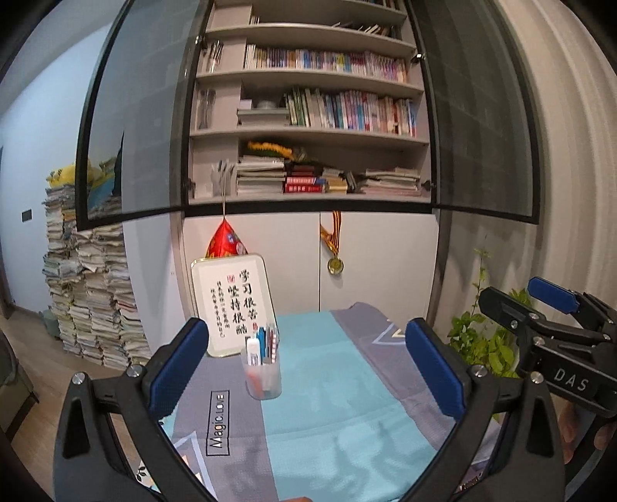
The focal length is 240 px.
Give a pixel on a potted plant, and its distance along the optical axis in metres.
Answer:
(481, 340), 0.620 metres

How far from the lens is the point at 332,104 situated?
91.6cm

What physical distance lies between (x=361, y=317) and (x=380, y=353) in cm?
18.9

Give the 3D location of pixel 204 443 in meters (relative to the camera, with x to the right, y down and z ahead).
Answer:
(-0.172, 0.310, 0.261)

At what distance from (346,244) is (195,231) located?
1.885ft

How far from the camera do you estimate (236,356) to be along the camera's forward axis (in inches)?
20.27

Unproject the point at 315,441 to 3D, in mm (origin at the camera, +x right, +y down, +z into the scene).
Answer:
(9, 306, 293)

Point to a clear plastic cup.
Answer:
(264, 380)

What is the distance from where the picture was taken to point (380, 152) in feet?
3.61

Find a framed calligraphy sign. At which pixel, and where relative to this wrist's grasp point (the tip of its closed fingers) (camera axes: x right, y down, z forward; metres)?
[233, 304], offset (-0.187, 0.094, 0.420)

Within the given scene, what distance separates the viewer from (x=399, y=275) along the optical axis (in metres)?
0.96

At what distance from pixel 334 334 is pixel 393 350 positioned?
0.17 meters

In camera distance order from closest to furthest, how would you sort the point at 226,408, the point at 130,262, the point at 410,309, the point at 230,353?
the point at 226,408, the point at 230,353, the point at 130,262, the point at 410,309

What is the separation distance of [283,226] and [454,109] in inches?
34.78

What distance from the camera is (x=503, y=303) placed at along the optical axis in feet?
0.35

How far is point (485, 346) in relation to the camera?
597 millimetres

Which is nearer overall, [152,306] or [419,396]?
[419,396]

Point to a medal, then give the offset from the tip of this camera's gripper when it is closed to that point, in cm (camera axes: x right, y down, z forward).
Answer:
[335,265], offset (9.8, 1.4, 75.9)

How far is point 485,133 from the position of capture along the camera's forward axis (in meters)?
0.61

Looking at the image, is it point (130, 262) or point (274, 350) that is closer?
point (274, 350)

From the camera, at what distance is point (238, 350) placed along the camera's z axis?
526mm
